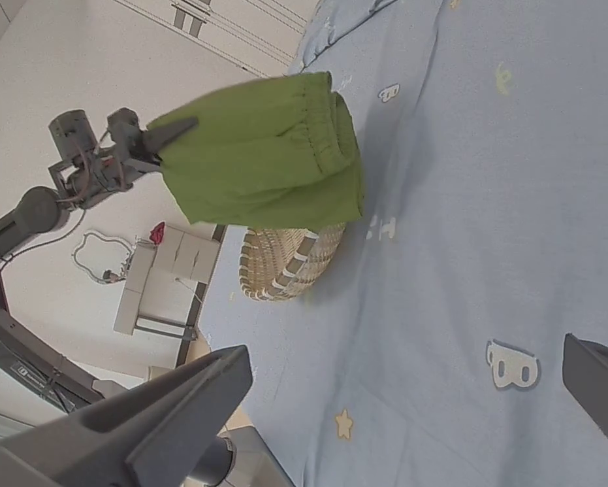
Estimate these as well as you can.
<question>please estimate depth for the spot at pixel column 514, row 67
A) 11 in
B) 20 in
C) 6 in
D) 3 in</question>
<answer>A</answer>
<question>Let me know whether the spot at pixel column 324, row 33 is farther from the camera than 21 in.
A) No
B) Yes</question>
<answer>B</answer>
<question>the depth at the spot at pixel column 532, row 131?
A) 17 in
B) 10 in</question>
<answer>B</answer>
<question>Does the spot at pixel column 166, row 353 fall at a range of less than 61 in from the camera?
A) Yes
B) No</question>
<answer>B</answer>
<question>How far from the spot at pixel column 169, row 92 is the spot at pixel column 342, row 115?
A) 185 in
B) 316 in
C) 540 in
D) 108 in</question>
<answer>D</answer>
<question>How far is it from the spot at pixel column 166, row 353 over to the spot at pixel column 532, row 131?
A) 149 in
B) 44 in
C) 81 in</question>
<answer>A</answer>
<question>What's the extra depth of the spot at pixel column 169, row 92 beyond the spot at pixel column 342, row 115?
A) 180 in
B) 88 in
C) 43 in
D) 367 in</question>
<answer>B</answer>
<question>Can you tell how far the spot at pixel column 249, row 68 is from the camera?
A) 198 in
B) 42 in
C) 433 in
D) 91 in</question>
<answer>D</answer>
